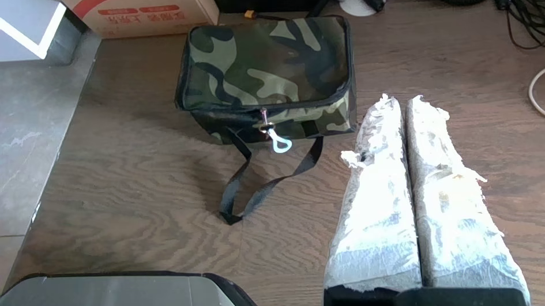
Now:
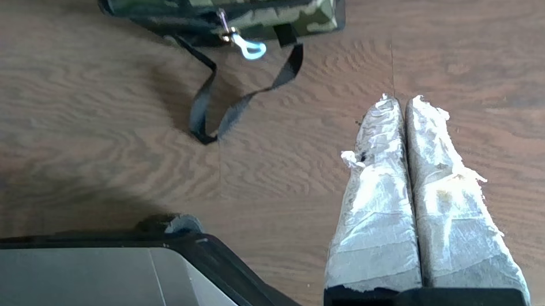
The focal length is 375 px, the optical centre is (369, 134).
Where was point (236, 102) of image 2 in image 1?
[262, 188]
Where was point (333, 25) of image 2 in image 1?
[347, 126]
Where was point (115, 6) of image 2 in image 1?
[186, 103]
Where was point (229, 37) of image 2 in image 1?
[266, 131]
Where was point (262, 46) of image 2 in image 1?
[289, 143]
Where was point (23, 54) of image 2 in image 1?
[93, 149]
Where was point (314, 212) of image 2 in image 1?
[322, 289]
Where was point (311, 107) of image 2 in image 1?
[325, 193]
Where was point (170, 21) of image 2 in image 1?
[224, 116]
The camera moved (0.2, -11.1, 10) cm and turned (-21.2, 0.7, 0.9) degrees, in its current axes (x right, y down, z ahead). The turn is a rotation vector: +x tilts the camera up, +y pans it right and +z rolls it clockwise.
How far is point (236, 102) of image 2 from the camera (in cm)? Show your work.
Match in image 1: (262, 188)
Lens distortion: small
Corrected for the turn = (262, 188) rotated by (21.2, -0.7, -0.9) degrees = (255, 49)
Parallax in y = 49 - 102 = -53 px
Pixels from centre = 49 - 134 = -85 px
Depth = (focal length × move down - pixels from centre × move ahead) / parallax = (375 × (-11.1) - (-85) × 10) / (-53) = (-4162.5 - (-850)) / (-53) = -3312.5 / (-53) = 62.5 cm
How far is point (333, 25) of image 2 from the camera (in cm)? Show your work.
Match in image 1: (347, 126)
Lens distortion: small
Corrected for the turn = (347, 126) rotated by (21.2, -0.7, -0.9) degrees = (339, -20)
Parallax in y = -20 - 25 = -45 px
Pixels from centre = -20 - 134 = -154 px
Depth = (focal length × move down - pixels from centre × move ahead) / parallax = (375 × (-11.1) - (-154) × 10) / (-45) = (-4162.5 - (-1540)) / (-45) = -2622.5 / (-45) = 58.3 cm
